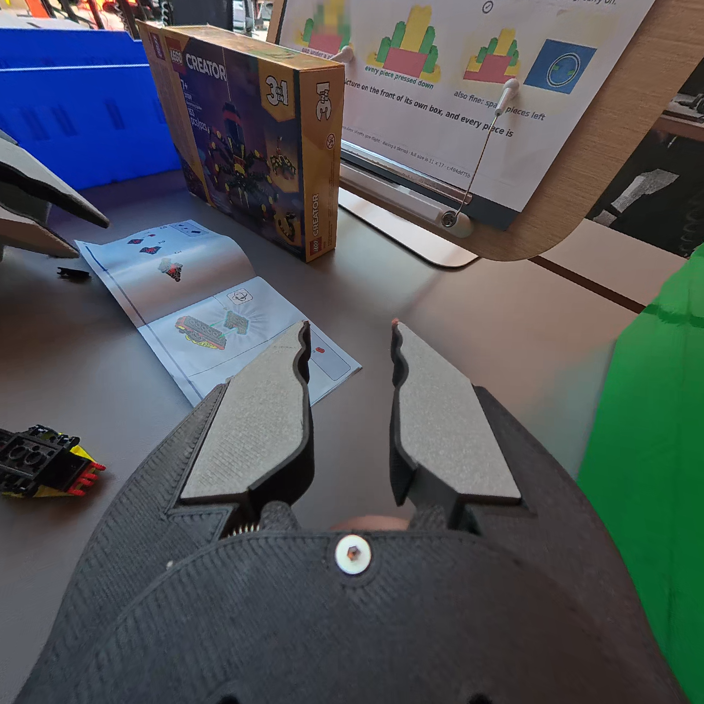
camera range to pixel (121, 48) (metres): 0.419
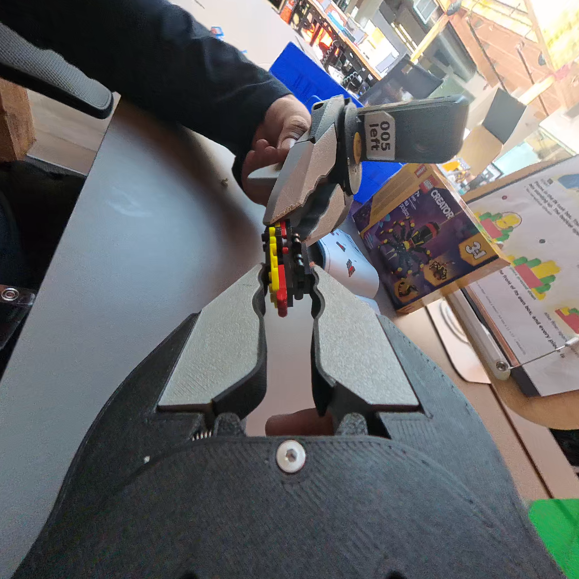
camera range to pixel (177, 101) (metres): 0.244
